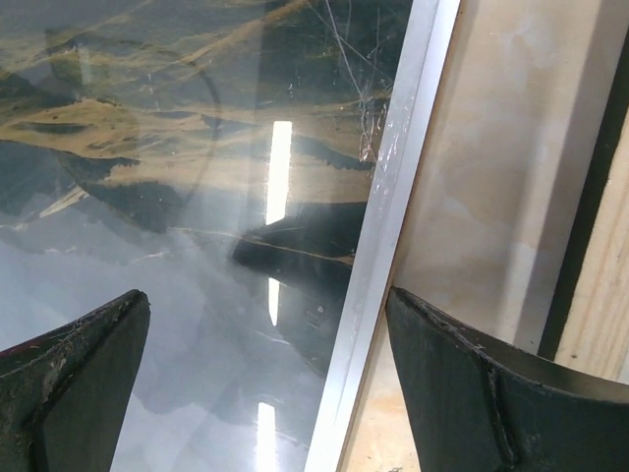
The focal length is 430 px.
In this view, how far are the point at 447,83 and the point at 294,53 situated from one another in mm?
49

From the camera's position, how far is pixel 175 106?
0.523 feet

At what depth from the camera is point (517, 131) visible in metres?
0.13

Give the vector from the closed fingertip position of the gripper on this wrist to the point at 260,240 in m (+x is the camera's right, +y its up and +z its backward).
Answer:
(-0.004, 0.020, -0.013)

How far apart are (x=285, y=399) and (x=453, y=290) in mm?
82

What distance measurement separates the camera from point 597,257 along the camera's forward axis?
0.421 ft

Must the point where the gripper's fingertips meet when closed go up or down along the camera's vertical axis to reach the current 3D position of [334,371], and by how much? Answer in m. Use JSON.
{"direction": "down", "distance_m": 0.030}

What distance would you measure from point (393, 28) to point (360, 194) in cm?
5.1

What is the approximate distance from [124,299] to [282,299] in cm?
6.0

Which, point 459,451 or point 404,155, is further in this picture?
point 404,155

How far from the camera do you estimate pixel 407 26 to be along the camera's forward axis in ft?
0.42

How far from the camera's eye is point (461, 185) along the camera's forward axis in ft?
0.44

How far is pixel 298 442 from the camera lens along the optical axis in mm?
178

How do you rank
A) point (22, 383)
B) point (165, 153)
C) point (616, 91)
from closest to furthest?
point (22, 383) → point (616, 91) → point (165, 153)

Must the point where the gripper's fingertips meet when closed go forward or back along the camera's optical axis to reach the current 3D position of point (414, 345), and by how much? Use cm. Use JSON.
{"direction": "back", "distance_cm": 2.4}

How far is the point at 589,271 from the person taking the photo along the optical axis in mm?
130

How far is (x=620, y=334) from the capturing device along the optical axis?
0.431 ft

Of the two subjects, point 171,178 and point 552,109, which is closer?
point 552,109

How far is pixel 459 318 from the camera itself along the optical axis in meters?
0.14

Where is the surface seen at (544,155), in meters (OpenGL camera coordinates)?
(0.065, 0.023, -0.126)

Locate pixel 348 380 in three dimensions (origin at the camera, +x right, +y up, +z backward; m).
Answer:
(0.013, -0.055, -0.163)

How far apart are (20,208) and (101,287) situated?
0.06m

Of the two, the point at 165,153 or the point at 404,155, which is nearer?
the point at 404,155

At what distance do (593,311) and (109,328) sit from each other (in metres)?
0.14

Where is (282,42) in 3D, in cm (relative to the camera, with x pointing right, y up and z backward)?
(-1.1, 6.4, -14.0)

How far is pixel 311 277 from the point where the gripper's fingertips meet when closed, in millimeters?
19

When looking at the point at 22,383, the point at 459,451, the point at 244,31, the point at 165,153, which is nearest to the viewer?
the point at 22,383
